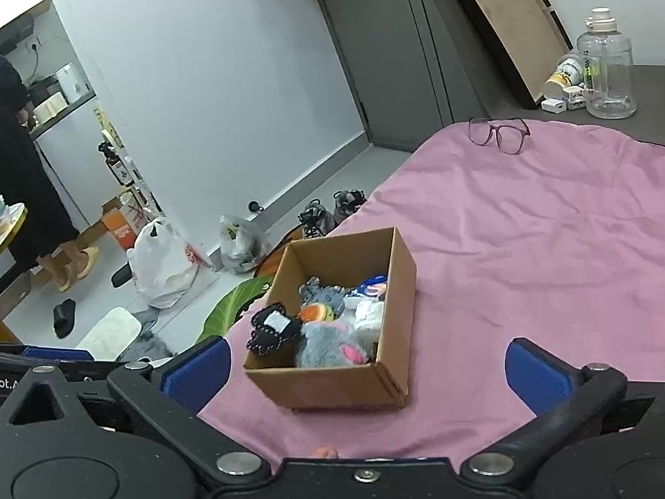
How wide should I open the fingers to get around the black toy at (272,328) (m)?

It measures about 0.057 metres.

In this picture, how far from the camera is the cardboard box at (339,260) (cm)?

Looks like 57.1 centimetres.

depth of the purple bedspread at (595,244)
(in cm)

Roughly 50.4 centimetres.

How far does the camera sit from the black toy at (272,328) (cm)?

Estimated at 45.7 centimetres.

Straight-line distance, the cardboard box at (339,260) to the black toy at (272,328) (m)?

I get 0.150 metres.

